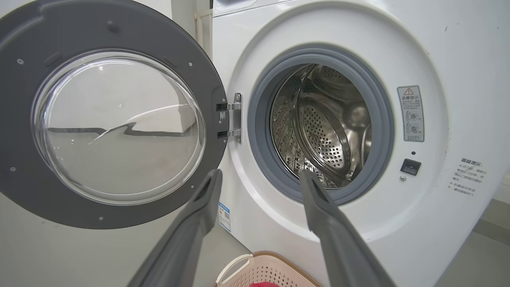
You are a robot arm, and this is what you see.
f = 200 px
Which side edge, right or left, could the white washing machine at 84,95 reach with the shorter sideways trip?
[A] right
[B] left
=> B
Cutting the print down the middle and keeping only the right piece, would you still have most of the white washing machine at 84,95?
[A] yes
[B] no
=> B
